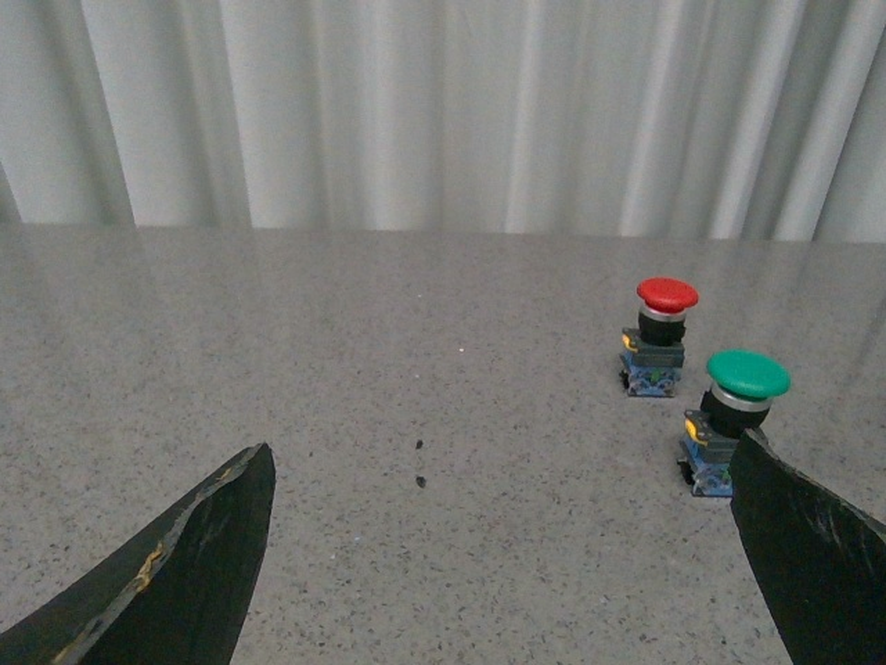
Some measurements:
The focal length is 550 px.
the move from the green-capped button located at 746,374 to the red-capped button located at 669,293 in camera left/right, up/down, forward/back? (in cm) Count right and down and forward as positive.
=> [-1, -5, +8]
Is the red-capped button located at 669,293 slimmer than 5 centimetres?
=> yes
